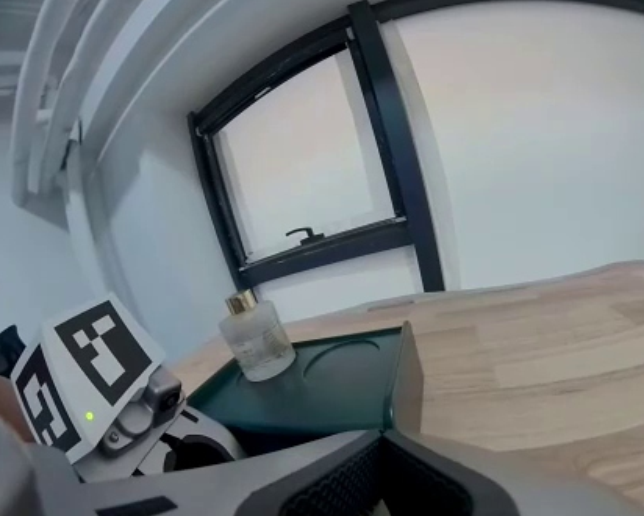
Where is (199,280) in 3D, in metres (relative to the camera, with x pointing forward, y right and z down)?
(1.014, -0.526, 0.079)

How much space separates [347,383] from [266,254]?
0.993m

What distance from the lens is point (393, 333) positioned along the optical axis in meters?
0.238

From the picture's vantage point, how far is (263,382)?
23.9 centimetres

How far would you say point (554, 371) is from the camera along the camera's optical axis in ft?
0.481

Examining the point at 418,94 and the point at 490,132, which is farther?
the point at 418,94

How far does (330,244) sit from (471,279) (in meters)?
0.542

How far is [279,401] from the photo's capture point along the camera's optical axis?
193mm

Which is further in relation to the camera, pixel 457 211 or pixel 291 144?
pixel 291 144

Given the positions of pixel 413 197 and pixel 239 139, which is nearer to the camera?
pixel 413 197

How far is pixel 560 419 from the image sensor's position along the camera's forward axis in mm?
97

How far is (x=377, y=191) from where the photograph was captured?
2.750 ft

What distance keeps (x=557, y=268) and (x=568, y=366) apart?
2.270ft

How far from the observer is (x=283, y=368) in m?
0.250

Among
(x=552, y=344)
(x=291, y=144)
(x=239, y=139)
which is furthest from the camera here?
(x=239, y=139)

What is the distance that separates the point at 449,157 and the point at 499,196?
0.210 m

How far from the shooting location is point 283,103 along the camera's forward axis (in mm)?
938

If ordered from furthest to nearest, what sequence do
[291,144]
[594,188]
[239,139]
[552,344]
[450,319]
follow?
[239,139]
[291,144]
[594,188]
[450,319]
[552,344]

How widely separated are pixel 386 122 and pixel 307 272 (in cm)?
63.3

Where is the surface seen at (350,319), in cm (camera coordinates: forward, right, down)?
(52.3, 6.2, 13.9)

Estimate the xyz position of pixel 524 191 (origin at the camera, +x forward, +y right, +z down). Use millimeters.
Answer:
(595, 626, -256)

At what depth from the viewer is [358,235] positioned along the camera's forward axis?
0.866 meters

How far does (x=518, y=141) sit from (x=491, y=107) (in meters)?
0.142
